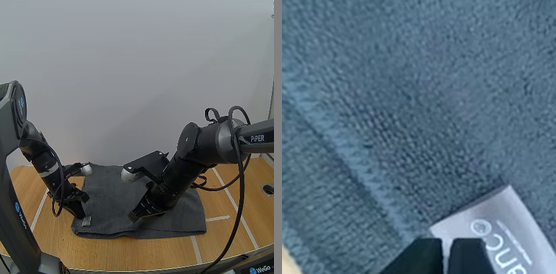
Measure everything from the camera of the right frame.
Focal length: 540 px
Query: From the camera, how far is the spot at pixel [541, 112] (metres)? A rough figure will do.
Result: 0.14 m
Query: Q: distance between the spot at pixel [541, 112] and the label at [505, 247] (metres)? A rough figure will do.
Result: 0.04 m
Query: Based on this photo, what's the distance between the spot at pixel [373, 222] and the spot at pixel [354, 24] (metres)? A rough figure will do.
Result: 0.05 m
Query: Please compute the straight-line distance between the spot at pixel [386, 69] and the spot at pixel [346, 144]. (in metres) A rough figure will do.
Result: 0.02 m
